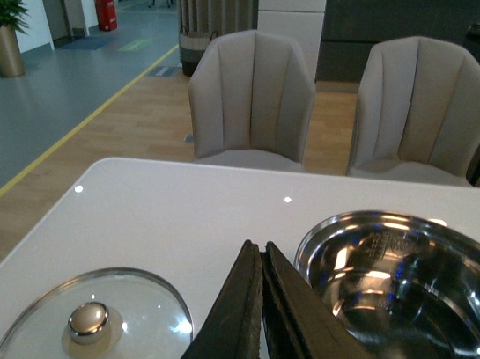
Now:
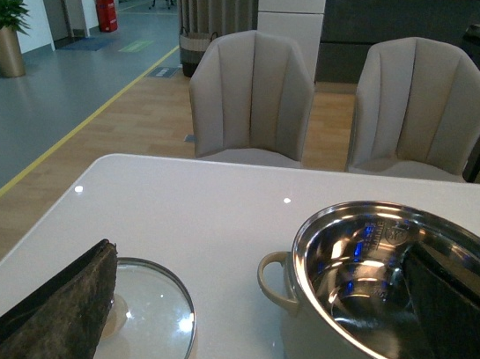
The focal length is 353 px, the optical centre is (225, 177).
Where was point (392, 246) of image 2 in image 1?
[398, 257]
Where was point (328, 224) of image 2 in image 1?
[331, 235]
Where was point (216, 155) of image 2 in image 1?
[216, 156]
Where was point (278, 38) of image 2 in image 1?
[279, 38]
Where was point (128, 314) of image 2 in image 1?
[124, 327]
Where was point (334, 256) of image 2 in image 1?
[337, 267]
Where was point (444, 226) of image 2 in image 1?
[454, 238]
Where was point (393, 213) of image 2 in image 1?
[400, 223]
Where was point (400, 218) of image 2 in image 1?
[408, 229]
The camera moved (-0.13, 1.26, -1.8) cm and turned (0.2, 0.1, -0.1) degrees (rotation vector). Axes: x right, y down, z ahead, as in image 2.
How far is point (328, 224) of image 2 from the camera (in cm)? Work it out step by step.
Match in image 1: (331, 235)
Lens distortion: small
With the camera's turn undone = (331, 235) rotated by (-0.2, -0.1, 0.1) degrees = (330, 236)
Disparity in y = 236 - 224 = 12 px
Pixels from centre = 236 - 177 = 59 px
Depth = (focal length · move down - pixels from centre · move ahead) / disparity = (353 · 1.26 - 59 · (-1.8)) / 12 = (444.78 - (-106.2)) / 12 = 550.98 / 12 = 45.9 cm
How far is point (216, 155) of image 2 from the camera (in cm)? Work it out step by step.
Match in image 1: (216, 156)
Lens distortion: small
With the camera's turn undone = (216, 156) rotated by (-0.2, -0.1, 0.1) degrees = (215, 157)
Disparity in y = 157 - 155 = 2 px, too small to triangulate
Depth by eye ≈ 150.5 cm
